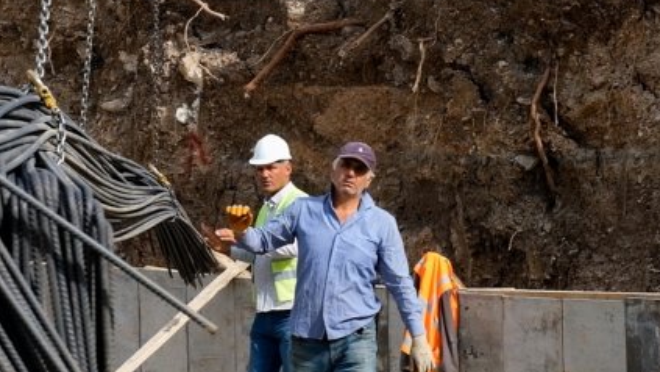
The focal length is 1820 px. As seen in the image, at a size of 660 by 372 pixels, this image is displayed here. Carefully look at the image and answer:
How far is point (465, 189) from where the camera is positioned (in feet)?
54.4

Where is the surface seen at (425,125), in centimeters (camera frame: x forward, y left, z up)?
(1694, -89, 56)

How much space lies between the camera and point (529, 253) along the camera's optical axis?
16048 mm

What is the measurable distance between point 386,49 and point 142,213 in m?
9.12

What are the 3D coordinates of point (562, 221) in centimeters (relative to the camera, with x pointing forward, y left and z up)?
(1593, -203, -31)

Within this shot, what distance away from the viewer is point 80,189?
7188mm

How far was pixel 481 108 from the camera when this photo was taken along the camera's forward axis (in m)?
16.5

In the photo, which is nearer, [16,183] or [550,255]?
[16,183]

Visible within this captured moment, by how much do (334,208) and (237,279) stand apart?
179 inches

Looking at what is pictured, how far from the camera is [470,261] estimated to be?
647 inches

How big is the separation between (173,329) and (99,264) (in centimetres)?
609

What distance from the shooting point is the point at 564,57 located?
52.9 ft

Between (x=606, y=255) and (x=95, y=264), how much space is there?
912 cm

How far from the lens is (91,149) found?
26.3 feet

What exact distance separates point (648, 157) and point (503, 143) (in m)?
1.43

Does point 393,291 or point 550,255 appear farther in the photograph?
point 550,255

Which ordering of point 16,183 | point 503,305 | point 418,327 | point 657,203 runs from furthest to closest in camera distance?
point 657,203, point 503,305, point 418,327, point 16,183

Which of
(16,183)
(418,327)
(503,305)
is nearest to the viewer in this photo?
(16,183)

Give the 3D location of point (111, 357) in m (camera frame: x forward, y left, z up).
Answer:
(7.06, 0.85, -0.67)

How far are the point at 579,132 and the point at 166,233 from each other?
7.30 meters

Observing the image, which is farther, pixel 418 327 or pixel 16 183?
pixel 418 327

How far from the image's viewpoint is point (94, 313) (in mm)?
7065

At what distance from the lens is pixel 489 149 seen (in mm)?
16463
